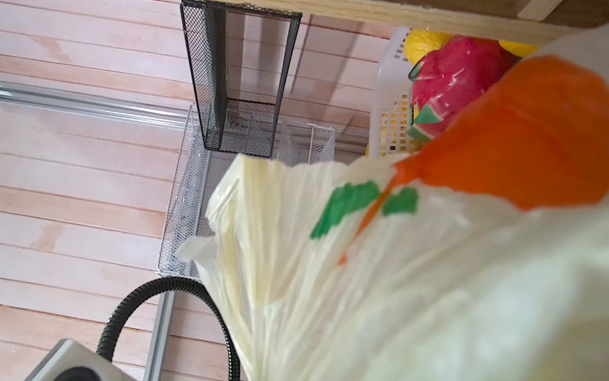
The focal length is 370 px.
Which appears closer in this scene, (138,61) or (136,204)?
(138,61)

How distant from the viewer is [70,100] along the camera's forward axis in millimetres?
785

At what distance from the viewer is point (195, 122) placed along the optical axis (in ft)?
2.30

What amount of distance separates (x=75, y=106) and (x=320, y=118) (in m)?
0.56

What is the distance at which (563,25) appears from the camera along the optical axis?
184mm

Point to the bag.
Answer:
[449,349]

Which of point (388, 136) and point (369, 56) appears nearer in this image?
point (388, 136)

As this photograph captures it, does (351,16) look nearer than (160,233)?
Yes

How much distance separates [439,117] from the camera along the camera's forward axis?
1.467 ft

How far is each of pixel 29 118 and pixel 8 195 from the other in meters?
0.18

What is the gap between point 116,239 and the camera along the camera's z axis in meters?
0.74

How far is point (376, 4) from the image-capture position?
174mm

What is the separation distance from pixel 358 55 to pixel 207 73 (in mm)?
288

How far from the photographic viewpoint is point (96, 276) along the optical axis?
2.322 ft

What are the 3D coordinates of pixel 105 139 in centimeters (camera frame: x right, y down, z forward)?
(-47.2, -11.2, 80.1)

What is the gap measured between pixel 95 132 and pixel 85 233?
0.23m

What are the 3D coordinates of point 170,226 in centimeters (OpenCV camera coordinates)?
(-25.7, 6.5, 65.3)

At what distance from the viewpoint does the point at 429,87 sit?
1.439ft
